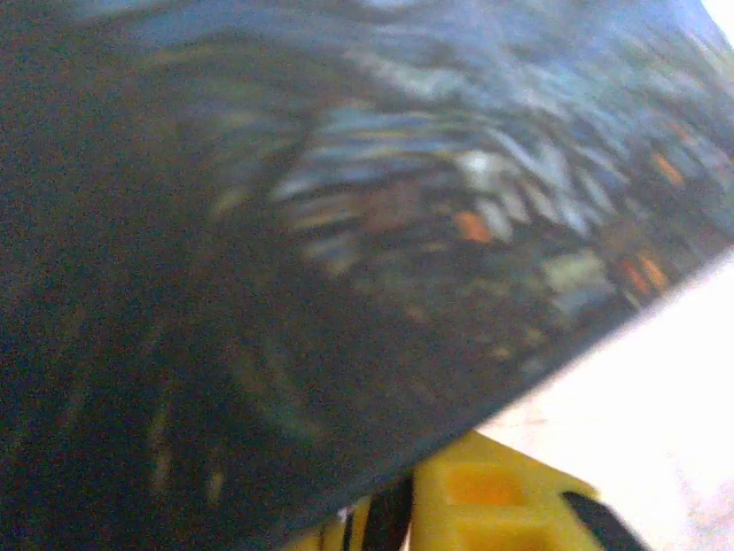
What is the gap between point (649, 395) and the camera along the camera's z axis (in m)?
0.157

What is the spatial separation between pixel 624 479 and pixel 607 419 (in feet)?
0.059

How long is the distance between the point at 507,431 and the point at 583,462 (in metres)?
0.030

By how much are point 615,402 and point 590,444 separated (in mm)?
21

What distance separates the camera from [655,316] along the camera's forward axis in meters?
0.175

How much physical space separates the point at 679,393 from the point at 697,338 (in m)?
0.033

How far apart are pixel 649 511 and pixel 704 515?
0.091 ft

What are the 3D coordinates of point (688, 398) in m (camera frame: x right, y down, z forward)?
(0.123, 0.046, 0.167)

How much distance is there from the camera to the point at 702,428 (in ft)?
0.539

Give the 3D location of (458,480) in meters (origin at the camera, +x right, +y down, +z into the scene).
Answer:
(0.015, 0.031, 0.069)

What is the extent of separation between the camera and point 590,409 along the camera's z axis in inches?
5.57

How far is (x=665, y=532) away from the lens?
0.138 meters

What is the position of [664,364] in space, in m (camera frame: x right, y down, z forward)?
(0.114, 0.033, 0.167)

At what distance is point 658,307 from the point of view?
0.177m

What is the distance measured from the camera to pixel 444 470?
6.9cm

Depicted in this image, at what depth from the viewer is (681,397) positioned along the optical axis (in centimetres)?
16.5

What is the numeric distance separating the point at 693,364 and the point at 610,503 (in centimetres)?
7.9

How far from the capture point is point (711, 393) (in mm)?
174
